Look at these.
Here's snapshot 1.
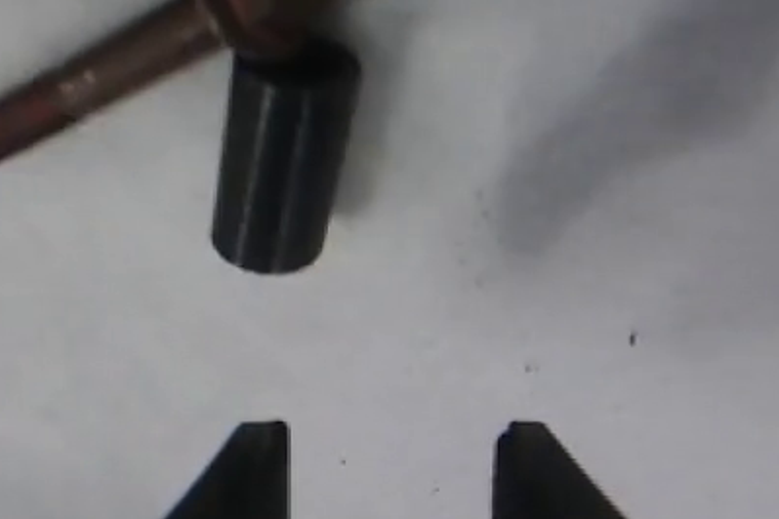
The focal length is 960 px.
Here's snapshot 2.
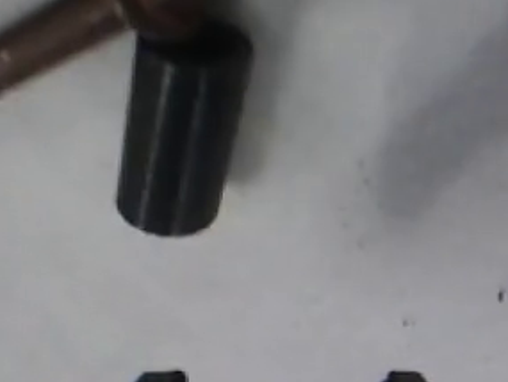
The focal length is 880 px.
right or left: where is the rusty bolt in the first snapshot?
Left.
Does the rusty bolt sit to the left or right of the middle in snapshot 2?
Left.
